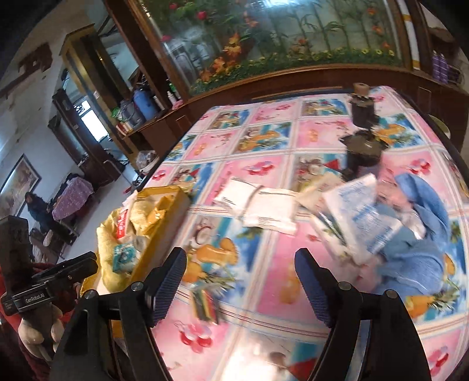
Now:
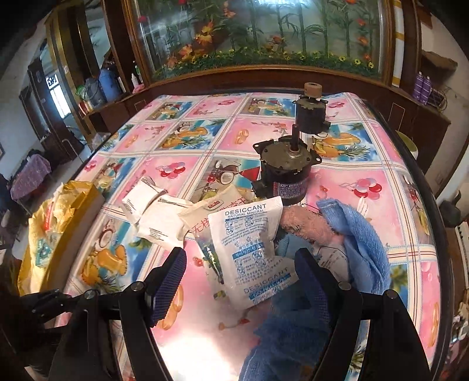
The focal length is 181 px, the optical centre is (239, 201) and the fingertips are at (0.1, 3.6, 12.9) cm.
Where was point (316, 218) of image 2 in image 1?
[396, 188]
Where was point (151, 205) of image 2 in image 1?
[252, 198]
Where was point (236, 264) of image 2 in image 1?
[358, 225]
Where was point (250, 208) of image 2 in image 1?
[354, 185]
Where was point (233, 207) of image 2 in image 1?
[341, 186]
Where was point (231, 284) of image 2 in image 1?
[353, 243]
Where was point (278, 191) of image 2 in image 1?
[362, 174]
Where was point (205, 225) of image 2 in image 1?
[323, 202]
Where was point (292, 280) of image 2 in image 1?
[395, 232]
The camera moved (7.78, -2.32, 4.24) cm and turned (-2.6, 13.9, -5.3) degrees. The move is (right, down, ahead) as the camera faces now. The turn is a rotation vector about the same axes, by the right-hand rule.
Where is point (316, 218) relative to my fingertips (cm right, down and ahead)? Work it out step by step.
In image 1: (396, 188)
Lens distortion: significant, but it mostly cancels in the depth
With the camera's turn undone = (396, 188) rotated by (2.6, -13.9, 5.3) degrees = (332, 193)
Shift in y = 193 - 218 = -25 px
Pixels from centre = 193 - 201 = -8 px
Depth = (focal length × move down - pixels from centre × move ahead) / shift = (181 × (-2.32) - (-8) × 4.24) / (-25) = (-419.92 - (-33.92)) / (-25) = -386 / (-25) = 15.4 cm
Right of the camera ≈ 7.1 cm
Down from the camera ≈ 1.5 cm
Offset = (right, down, depth) - fingertips = (7.1, 1.5, 15.4) - (0.1, 3.6, 12.9) = (7.0, -2.1, 2.5) cm
Between the fingers? no
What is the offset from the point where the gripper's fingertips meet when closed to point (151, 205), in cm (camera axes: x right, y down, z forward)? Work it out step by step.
In image 1: (252, 198)
Lens distortion: too large to triangulate
Depth by eye ≈ 22.9 cm
Right of the camera ≈ -12.2 cm
Down from the camera ≈ 0.5 cm
Offset = (right, down, depth) - fingertips = (-12.2, 0.5, 22.9) - (0.1, 3.6, 12.9) = (-12.3, -3.1, 10.0) cm
Between the fingers? no
